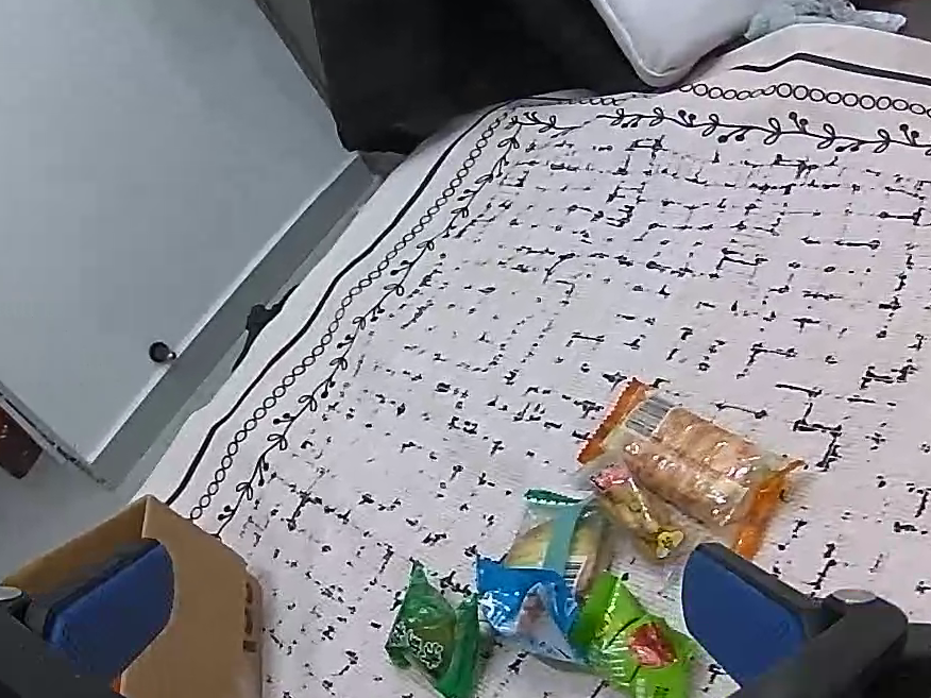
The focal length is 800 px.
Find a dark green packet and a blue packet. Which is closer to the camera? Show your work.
Dark green packet: pixel (435, 635), depth: about 33.4 cm
Blue packet: pixel (529, 607), depth: about 29.2 cm
Compare the depths: 29.2 < 33.4
Closer: blue packet
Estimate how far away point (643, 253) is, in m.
0.460
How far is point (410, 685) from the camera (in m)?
0.357
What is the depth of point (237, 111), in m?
1.567
